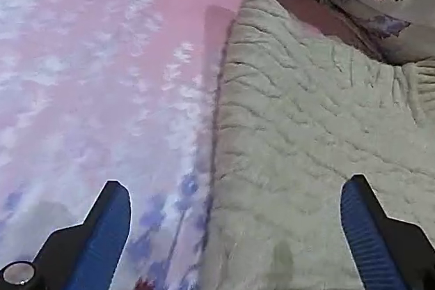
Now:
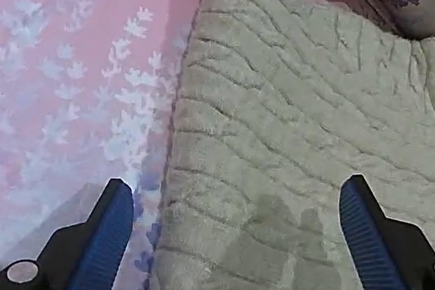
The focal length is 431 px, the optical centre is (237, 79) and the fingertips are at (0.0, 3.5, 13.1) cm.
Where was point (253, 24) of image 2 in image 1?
[272, 51]
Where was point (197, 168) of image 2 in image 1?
[238, 152]
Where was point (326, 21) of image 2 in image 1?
[325, 51]
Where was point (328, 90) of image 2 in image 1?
[329, 102]
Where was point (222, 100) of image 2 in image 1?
[253, 105]
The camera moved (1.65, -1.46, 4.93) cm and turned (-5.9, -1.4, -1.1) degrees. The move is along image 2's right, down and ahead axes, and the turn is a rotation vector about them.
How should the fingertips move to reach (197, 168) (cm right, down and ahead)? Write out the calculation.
Match in image 1: (238, 152)
Lens distortion: small
Corrected for the turn = (238, 152) rotated by (5.9, 1.4, 1.1) degrees = (248, 107)
Disparity in y = 107 - 168 = -61 px
Pixels from centre = 107 - 79 = 28 px
Depth = (focal length · move down - pixels from centre · move ahead) / disparity = (431 · (-1.46) - 28 · 4.93) / (-61) = (-629.26 - 138.04) / (-61) = -767.3 / (-61) = 12.6 cm
Right of the camera = (x - centre x) · depth / focal length = (197 - 237) · 12.6 / 431 = -1.2 cm
Down from the camera = (y - centre y) · depth / focal length = (168 - 79) · 12.6 / 431 = 2.6 cm
From the fingertips = (right, down, depth) - fingertips = (-1.2, 2.6, 12.6) - (0.0, 3.5, 13.1) = (-1.2, -0.9, -0.5) cm
Between the fingers? yes
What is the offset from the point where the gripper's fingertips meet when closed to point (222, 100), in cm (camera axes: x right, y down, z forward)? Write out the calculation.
Match in image 1: (253, 105)
Lens distortion: small
Corrected for the turn = (253, 105) rotated by (5.9, 1.4, 1.1) degrees = (263, 61)
Disparity in x = 263 - 222 = 41 px
Pixels from centre = 263 - 237 = 26 px
Depth = (focal length · move right - pixels from centre · move ahead) / disparity = (431 · 1.65 - 26 · 4.93) / 41 = (711.15 - 128.18) / 41 = 582.97 / 41 = 14.2 cm
Right of the camera = (x - centre x) · depth / focal length = (222 - 237) · 14.2 / 431 = -0.5 cm
Down from the camera = (y - centre y) · depth / focal length = (100 - 79) · 14.2 / 431 = 0.7 cm
From the fingertips = (right, down, depth) - fingertips = (-0.5, 0.7, 14.2) - (0.0, 3.5, 13.1) = (-0.5, -2.8, 1.1) cm
Between the fingers? no
